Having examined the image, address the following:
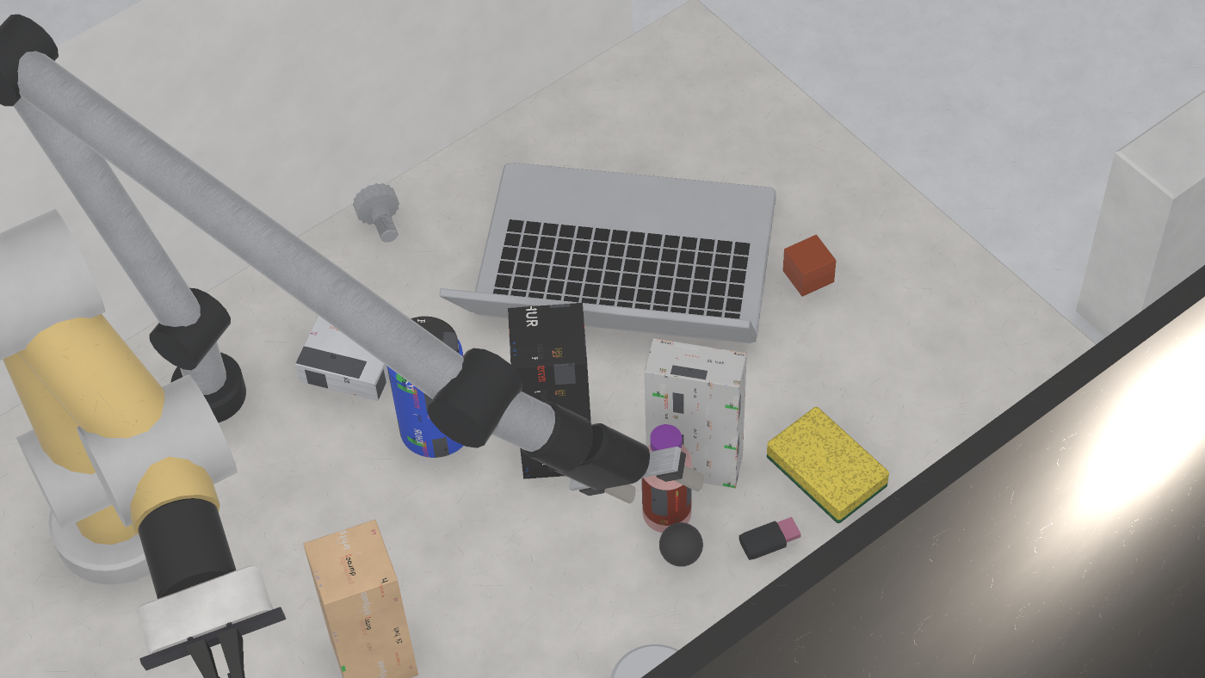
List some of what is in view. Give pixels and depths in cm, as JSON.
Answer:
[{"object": "bottle", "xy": [662, 495], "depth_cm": 209.2}, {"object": "box", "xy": [699, 403], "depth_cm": 206.8}]

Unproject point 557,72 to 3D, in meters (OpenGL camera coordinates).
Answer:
(-0.057, 0.335, -2.739)

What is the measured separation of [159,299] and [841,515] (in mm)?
696

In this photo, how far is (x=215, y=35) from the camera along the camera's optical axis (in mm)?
2299

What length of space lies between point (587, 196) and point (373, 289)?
0.26 meters

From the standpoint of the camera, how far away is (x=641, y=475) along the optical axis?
1856mm

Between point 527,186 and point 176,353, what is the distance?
458mm

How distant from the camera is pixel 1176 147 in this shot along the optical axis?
3.03 meters

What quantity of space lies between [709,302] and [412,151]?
530mm

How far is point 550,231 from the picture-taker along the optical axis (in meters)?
2.36

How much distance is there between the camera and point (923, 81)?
11.907 ft

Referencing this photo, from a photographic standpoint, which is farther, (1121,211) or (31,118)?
(1121,211)

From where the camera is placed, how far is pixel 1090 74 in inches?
142.78

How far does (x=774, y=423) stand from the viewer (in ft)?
7.29

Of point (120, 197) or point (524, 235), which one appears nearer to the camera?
point (120, 197)

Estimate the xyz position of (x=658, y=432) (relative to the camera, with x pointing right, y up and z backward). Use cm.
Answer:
(5.2, -8.8, -205.7)

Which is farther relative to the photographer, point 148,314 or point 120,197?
point 148,314

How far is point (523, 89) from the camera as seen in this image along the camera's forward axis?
106.97 inches
